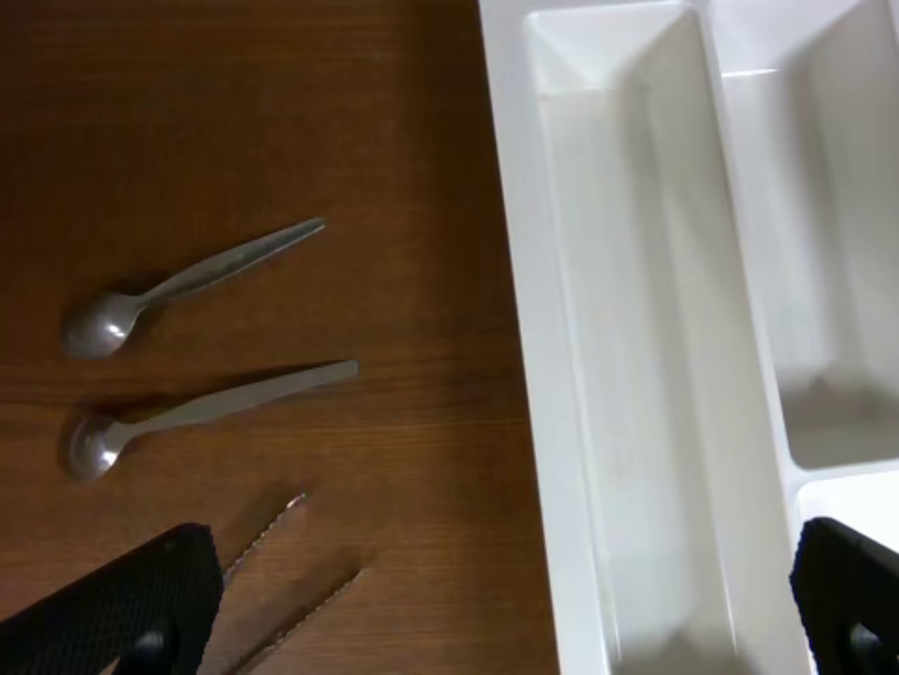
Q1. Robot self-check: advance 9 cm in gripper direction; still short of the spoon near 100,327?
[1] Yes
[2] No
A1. [1]

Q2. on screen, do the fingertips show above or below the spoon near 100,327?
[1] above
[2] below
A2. [2]

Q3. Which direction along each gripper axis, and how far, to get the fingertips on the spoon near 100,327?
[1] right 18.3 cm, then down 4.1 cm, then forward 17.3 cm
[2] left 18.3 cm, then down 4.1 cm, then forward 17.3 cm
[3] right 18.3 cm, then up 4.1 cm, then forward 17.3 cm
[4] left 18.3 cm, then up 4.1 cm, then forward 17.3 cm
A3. [2]

